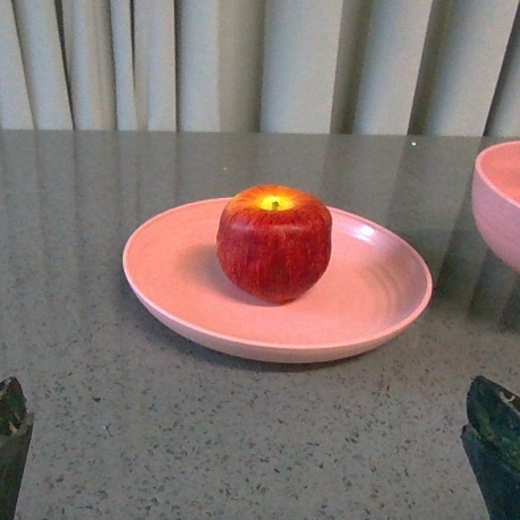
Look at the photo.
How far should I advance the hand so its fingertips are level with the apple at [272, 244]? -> ~193 mm
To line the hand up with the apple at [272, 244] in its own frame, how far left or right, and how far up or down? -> right by 39 mm; down by 67 mm
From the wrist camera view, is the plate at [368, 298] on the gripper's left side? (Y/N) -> N
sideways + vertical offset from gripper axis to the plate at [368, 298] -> right by 107 mm; down by 114 mm
